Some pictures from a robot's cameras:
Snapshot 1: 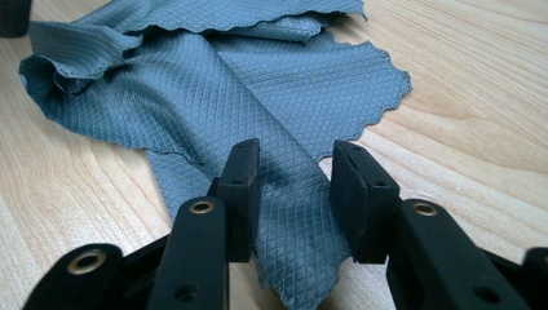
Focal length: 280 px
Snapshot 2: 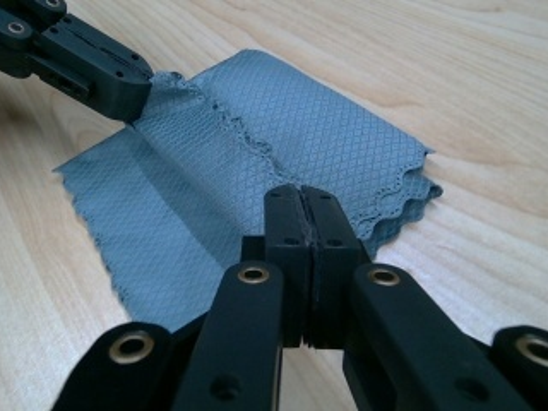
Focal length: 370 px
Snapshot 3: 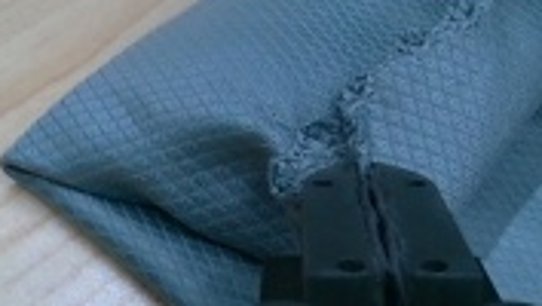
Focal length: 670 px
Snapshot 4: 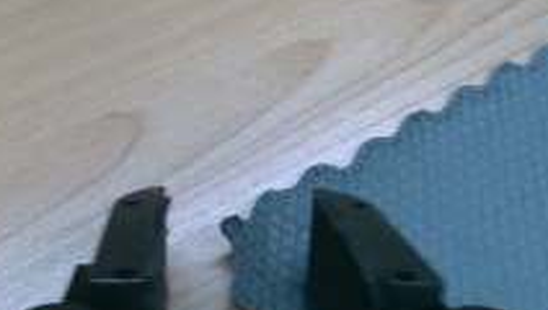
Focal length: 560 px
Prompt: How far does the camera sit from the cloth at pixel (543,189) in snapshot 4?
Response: 13.2 cm

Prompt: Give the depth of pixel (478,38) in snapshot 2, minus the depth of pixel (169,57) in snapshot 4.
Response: 6.6 cm

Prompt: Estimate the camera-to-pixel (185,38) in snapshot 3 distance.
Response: 13.7 cm

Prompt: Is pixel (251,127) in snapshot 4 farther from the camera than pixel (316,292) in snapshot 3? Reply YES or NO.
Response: YES

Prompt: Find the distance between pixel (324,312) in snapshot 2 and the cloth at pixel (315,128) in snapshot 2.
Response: 8.3 cm

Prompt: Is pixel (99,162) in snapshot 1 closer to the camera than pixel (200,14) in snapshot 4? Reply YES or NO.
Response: YES

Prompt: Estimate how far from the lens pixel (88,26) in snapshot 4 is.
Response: 13.7 cm

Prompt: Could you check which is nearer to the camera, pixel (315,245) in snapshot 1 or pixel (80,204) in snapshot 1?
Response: Pixel (315,245) in snapshot 1

